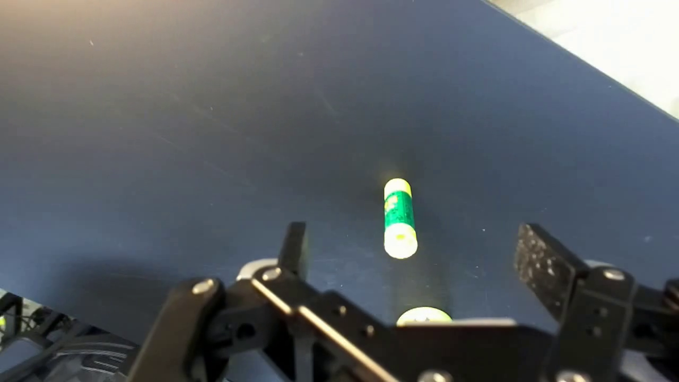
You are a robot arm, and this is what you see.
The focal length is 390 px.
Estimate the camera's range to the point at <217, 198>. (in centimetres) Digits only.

50

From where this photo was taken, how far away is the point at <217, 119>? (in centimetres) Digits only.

45

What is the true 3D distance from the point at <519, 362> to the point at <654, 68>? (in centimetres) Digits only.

148

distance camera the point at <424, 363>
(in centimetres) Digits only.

7

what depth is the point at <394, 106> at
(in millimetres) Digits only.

420

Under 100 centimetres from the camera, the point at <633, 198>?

Yes

